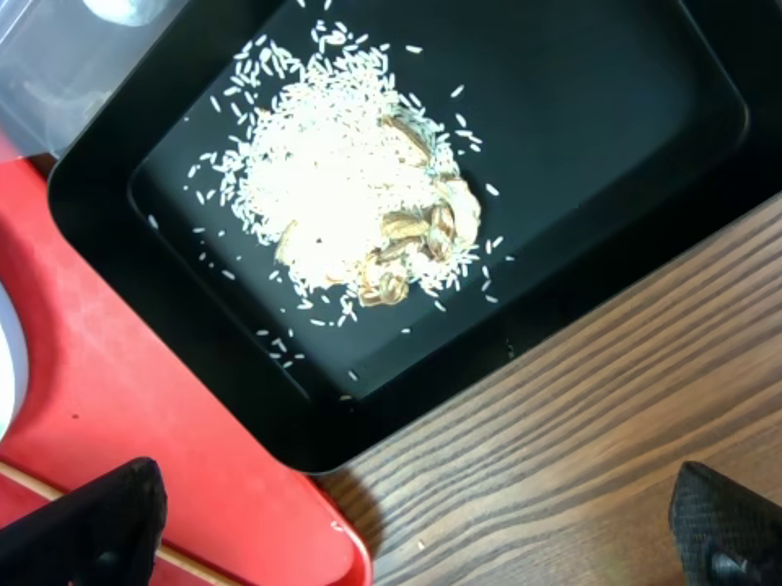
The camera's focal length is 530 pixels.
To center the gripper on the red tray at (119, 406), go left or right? left
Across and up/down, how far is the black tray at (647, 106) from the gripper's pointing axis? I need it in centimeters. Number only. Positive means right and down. (9.4, -5.1)
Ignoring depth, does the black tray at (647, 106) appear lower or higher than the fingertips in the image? higher
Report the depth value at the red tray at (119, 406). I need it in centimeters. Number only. 31.8
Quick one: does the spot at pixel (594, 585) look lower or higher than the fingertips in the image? lower
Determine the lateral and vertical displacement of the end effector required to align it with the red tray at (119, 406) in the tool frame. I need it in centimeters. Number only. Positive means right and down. (-18.1, 12.4)
